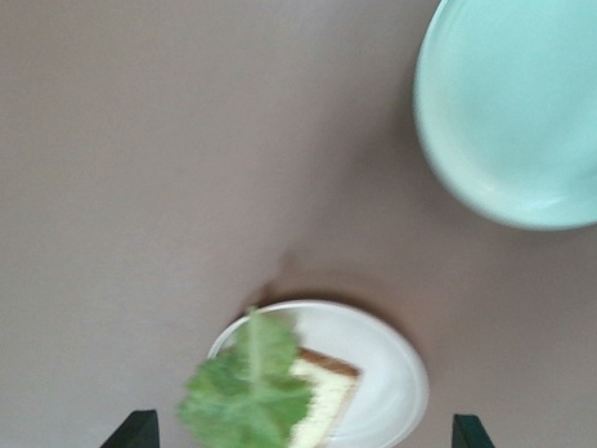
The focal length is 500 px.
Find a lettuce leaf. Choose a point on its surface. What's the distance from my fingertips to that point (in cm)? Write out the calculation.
Where the fingertips would meet: at (310, 424), depth ≈ 16.4 cm
Lettuce leaf: at (246, 389), depth ≈ 40.9 cm
Ahead = object depth - fingertip depth = 40.9 - 16.4 = 24.5 cm
Right of the fingertips ≈ -6.9 cm
Down from the fingertips ≈ 6.1 cm
Total distance = sqrt(ahead^2 + right^2 + down^2) = sqrt(24.5^2 + (-6.9)^2 + 6.1^2) = 26.2 cm
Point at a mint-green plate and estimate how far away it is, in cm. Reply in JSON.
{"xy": [584, 66], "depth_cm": 31.7}
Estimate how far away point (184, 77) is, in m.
0.347
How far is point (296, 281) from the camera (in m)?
0.425
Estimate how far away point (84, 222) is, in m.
0.412
